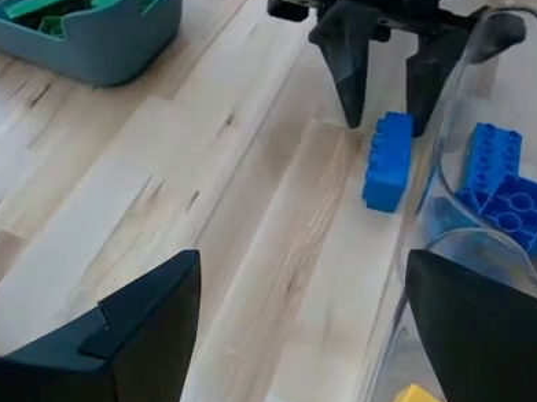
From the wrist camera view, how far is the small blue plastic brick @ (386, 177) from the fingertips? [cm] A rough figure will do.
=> 20
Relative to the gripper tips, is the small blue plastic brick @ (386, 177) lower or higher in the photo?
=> higher
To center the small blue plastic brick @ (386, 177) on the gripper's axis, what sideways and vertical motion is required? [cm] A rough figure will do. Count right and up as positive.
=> 7, -3
